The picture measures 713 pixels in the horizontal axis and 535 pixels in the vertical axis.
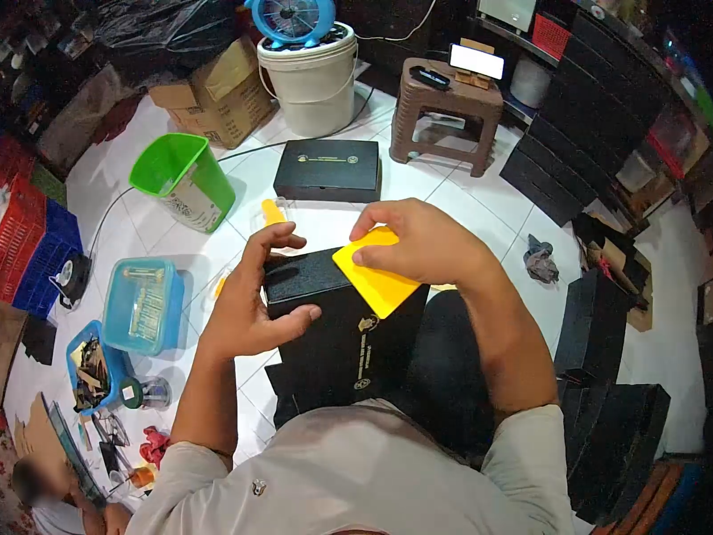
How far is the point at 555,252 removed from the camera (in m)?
0.740

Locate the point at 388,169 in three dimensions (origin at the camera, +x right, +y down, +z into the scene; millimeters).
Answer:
(106, -315, 841)

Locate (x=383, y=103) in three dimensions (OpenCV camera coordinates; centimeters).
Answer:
(12.6, -67.9, 98.9)

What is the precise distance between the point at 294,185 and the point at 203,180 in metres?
0.266

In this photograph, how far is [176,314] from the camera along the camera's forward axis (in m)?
0.644

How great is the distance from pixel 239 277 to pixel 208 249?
59.7 cm

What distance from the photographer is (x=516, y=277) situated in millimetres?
722

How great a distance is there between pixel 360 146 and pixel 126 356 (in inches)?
40.19

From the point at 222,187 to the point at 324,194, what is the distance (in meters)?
0.314

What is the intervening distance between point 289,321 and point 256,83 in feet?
2.988

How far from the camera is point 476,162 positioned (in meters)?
0.808

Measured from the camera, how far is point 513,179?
2.623ft

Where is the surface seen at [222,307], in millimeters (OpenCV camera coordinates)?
(-140, 41, 262)

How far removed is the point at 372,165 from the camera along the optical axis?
2.537 ft

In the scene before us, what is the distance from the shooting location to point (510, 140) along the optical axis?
90.7cm

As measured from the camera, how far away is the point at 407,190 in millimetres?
818

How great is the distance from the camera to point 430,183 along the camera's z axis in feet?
2.723
